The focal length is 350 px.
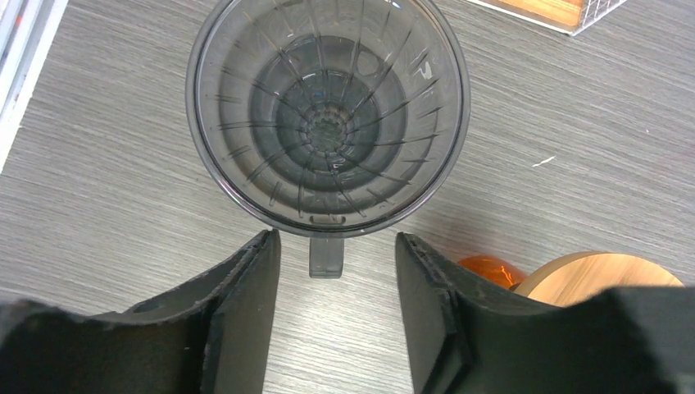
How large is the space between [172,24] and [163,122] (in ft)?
0.273

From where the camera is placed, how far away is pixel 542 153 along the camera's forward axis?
1.071ft

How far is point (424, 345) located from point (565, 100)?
32.4 centimetres

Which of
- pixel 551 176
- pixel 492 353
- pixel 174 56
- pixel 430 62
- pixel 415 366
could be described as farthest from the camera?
pixel 551 176

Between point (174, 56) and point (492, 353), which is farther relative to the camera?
point (174, 56)

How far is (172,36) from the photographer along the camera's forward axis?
0.291 metres

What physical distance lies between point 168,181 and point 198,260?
6.9cm

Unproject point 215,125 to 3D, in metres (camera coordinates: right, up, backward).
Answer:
(-0.050, 0.027, -0.132)

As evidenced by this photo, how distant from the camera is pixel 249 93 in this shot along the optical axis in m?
0.152

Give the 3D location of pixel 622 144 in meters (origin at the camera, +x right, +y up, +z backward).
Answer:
(0.265, 0.052, -0.337)

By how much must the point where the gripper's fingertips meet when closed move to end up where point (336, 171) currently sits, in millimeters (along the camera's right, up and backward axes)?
(-2, 31, -24)

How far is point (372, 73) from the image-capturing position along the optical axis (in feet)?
0.534

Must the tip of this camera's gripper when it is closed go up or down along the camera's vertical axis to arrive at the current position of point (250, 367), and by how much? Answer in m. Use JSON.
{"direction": "down", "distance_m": 0.030}

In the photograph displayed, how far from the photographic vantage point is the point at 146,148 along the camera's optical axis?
0.285 m

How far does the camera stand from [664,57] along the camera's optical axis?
346 millimetres

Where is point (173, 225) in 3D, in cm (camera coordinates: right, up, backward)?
(-14.1, -2.2, -28.6)

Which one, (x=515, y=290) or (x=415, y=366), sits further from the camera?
(x=515, y=290)

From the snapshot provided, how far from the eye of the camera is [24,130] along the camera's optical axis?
275mm

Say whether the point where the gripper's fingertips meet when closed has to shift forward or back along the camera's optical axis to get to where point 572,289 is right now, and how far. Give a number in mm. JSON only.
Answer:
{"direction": "forward", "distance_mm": 22}

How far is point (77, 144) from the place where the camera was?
0.916ft

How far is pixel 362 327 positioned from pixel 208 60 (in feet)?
0.797

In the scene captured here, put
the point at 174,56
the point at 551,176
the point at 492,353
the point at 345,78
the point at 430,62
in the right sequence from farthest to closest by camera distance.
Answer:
the point at 551,176 > the point at 174,56 > the point at 345,78 > the point at 430,62 > the point at 492,353

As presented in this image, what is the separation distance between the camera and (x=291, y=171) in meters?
0.163

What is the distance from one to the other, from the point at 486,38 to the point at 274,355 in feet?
1.103

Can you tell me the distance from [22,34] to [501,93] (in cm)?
40.5

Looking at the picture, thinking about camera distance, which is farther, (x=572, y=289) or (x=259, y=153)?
(x=572, y=289)

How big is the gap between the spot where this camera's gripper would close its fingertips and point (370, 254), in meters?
0.159
